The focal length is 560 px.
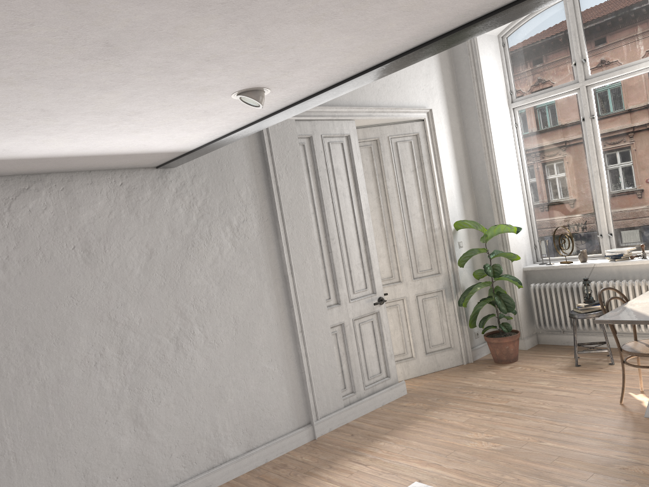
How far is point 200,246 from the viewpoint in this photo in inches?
173

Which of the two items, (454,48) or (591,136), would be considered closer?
(591,136)

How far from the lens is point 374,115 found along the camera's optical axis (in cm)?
577

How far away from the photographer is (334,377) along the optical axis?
203 inches

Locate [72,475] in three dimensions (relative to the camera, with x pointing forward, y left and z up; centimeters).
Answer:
(365, 164, -147)

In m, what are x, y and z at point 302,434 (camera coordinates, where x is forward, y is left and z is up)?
(4.83, 0.19, -1.60)

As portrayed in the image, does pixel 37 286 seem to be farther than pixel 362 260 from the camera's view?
No

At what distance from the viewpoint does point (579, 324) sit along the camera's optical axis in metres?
6.15

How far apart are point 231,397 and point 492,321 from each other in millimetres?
3682

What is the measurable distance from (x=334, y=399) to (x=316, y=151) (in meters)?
2.30

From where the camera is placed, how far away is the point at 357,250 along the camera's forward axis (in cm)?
553

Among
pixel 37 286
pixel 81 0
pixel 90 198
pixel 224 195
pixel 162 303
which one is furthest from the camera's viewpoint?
pixel 224 195

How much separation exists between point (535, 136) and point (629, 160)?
3.56ft

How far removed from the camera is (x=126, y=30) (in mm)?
1623

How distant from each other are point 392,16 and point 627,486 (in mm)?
3043

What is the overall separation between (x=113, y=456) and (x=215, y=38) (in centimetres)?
310

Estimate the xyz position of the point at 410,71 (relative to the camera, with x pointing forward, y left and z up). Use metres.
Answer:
(6.21, -0.95, 1.95)

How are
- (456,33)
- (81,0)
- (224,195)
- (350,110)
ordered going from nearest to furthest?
(81,0) → (456,33) → (224,195) → (350,110)

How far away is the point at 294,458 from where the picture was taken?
4560 mm

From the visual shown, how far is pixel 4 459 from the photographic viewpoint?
11.2 ft

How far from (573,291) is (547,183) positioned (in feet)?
4.28

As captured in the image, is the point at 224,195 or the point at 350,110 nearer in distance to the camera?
the point at 224,195

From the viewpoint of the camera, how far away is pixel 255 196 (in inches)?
187
